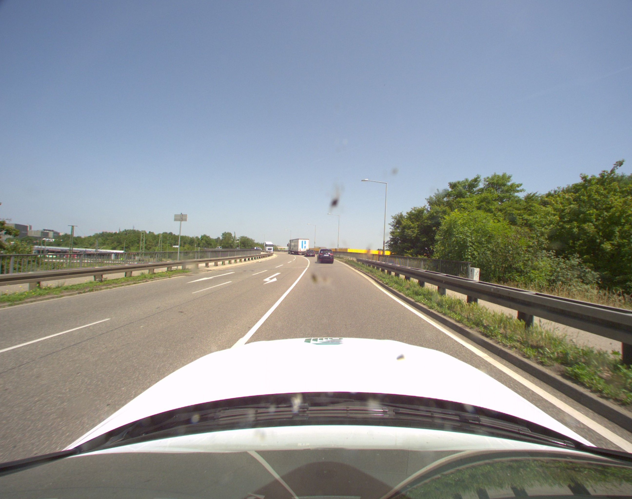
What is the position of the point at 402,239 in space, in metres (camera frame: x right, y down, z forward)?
(8.73, -0.87, 25.17)

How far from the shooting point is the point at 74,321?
5.11 m

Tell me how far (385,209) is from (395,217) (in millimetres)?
1641

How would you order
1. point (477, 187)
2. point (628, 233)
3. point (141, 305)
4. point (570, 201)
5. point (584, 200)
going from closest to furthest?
1. point (141, 305)
2. point (628, 233)
3. point (584, 200)
4. point (570, 201)
5. point (477, 187)

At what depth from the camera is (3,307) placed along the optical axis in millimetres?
6204

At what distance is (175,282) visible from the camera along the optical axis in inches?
428

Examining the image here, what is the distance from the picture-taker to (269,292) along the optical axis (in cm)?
851

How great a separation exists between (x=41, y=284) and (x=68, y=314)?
145 inches

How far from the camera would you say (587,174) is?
1067cm

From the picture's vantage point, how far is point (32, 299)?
6.88 metres

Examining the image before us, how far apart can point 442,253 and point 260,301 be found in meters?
10.2

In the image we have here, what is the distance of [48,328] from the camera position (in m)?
4.63

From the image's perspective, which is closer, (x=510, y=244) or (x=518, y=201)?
(x=510, y=244)

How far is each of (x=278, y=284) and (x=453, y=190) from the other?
69.0 ft

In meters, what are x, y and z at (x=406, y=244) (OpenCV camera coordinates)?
(7.86, -0.35, 21.68)

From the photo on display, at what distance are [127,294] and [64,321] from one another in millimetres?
3286

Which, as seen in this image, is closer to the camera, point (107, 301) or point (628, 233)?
point (107, 301)

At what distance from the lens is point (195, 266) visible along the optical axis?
59.6 ft

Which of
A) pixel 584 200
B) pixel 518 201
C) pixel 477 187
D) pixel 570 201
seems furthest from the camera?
pixel 477 187

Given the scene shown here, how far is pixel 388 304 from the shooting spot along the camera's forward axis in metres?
6.39

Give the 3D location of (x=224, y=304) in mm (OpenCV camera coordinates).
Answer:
(-2713, 1557, 6661)

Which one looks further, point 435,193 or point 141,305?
point 435,193

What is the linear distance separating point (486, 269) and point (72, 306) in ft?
44.9
